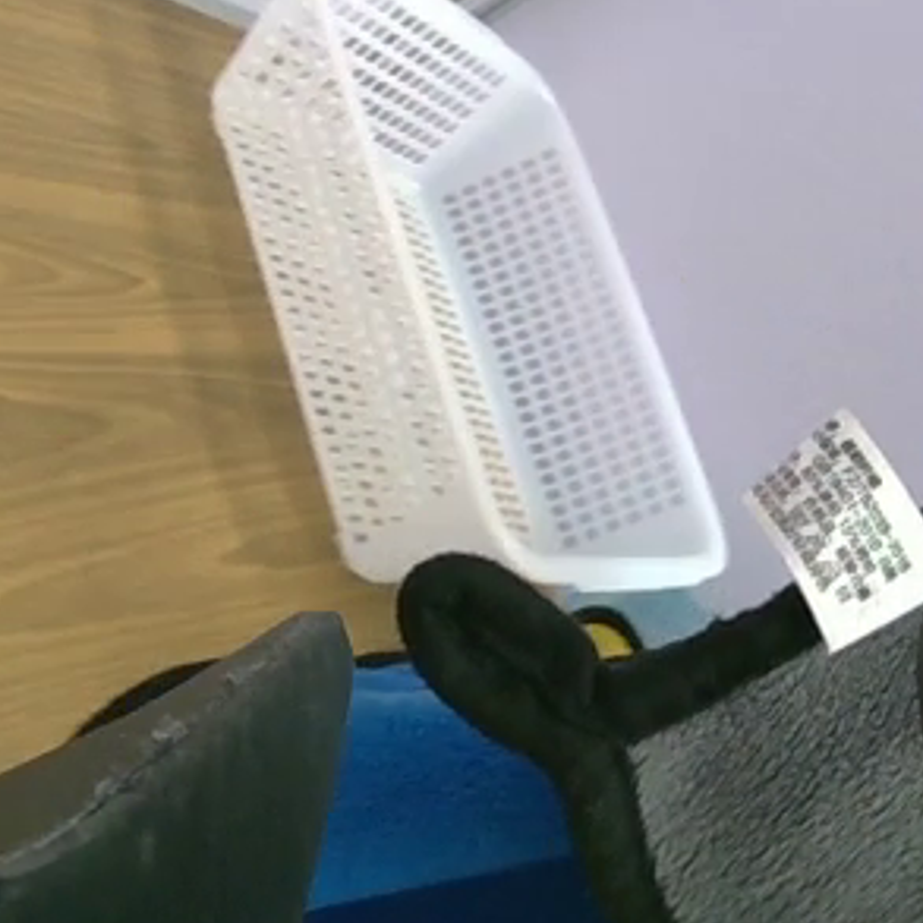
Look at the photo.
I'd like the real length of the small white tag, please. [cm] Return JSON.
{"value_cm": 2.7}
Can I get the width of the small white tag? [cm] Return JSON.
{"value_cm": 1.9}
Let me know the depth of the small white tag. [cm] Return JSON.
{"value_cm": 17.0}
